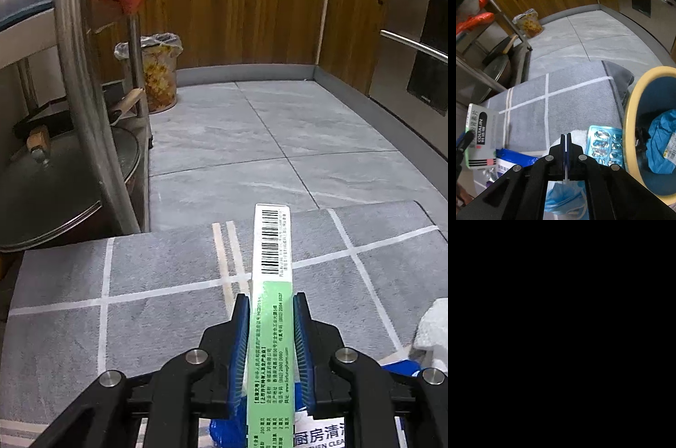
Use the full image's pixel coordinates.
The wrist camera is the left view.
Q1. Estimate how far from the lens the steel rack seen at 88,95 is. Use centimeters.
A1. About 23.3 centimeters from the camera.

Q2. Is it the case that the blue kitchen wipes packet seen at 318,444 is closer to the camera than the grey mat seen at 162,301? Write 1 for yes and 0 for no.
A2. 1

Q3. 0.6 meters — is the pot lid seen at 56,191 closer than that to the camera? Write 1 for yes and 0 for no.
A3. 1

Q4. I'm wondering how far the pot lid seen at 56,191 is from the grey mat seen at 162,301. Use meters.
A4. roughly 0.262 meters

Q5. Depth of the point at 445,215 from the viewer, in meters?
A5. The depth is 0.623 meters.

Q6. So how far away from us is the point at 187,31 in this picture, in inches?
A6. 42.8 inches or so.

